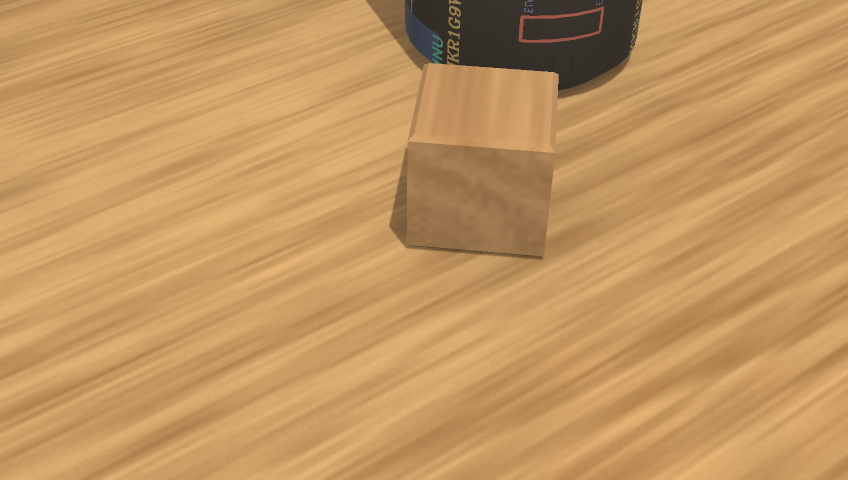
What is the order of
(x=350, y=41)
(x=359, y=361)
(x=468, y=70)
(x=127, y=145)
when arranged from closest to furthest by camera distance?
(x=359, y=361)
(x=468, y=70)
(x=127, y=145)
(x=350, y=41)

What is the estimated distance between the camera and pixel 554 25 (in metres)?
0.31

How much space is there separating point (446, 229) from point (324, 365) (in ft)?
0.16

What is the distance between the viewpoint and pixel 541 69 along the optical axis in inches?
12.71

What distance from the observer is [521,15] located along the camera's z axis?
1.024ft

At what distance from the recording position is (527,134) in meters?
0.26

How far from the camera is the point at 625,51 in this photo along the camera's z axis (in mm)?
337

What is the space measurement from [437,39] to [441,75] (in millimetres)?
54

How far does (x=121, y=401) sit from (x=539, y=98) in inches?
4.62

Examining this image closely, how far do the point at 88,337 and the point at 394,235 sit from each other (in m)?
0.08

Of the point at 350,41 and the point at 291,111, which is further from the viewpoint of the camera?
the point at 350,41

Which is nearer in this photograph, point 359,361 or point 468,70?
point 359,361

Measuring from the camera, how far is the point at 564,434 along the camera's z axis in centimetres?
23.6

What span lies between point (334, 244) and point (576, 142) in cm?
7.8

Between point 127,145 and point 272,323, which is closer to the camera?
point 272,323

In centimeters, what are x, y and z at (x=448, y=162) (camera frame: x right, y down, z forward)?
(0.6, -1.8, 26.2)

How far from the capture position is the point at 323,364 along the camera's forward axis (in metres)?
0.25

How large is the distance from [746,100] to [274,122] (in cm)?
13.7

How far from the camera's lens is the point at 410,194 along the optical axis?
26.9cm

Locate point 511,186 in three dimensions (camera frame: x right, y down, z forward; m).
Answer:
(0.020, -0.012, 0.265)

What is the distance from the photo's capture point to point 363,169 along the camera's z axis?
1.001 ft

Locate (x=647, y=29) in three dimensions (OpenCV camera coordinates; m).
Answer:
(0.071, -0.067, 0.365)

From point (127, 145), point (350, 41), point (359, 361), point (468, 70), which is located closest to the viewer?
point (359, 361)
